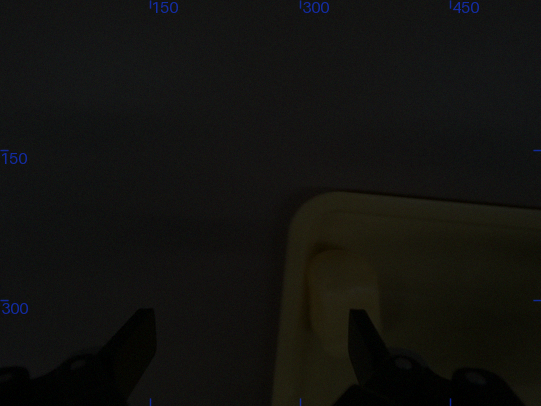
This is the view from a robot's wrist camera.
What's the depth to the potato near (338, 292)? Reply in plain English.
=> The camera is separated from the potato near (338, 292) by 23.9 centimetres.
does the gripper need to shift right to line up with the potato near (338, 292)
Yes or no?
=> yes
